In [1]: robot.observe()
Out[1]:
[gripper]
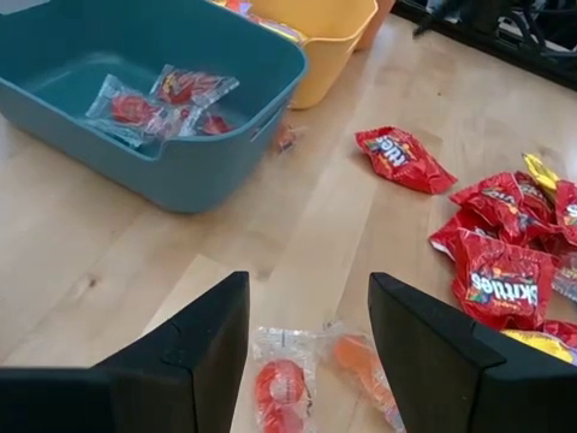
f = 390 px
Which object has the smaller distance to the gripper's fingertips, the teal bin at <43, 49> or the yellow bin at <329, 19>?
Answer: the teal bin
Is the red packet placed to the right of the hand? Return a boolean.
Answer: true
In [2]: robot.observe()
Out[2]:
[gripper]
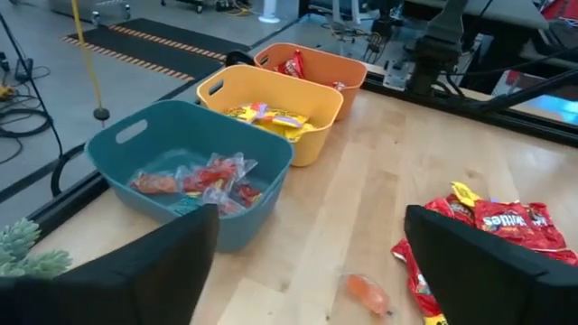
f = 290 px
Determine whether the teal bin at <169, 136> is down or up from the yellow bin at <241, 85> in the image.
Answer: down
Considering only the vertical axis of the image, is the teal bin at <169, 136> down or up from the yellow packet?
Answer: up
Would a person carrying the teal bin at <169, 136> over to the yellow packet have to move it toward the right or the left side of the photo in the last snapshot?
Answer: right
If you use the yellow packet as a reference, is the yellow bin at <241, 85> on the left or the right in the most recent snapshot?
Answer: left
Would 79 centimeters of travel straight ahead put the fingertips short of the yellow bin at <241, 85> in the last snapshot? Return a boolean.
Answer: false
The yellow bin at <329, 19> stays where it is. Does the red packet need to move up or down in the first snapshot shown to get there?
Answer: up
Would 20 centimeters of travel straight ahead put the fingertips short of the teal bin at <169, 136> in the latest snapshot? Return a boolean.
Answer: true
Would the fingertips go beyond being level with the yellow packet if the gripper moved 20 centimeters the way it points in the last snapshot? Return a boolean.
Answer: false
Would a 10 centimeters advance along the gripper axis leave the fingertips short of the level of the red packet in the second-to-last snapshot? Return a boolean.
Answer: true
